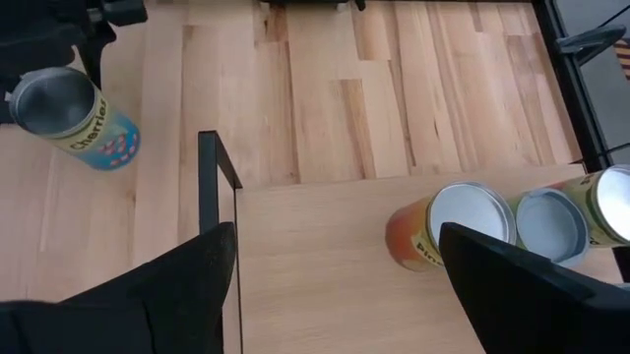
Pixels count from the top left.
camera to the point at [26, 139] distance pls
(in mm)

356 mm.

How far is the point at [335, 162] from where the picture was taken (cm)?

38.8 cm.

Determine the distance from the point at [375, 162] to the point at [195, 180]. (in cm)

21.5 cm.

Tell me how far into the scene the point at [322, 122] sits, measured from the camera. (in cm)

40.1 cm.

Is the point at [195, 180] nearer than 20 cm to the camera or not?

No.

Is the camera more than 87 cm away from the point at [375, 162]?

No.

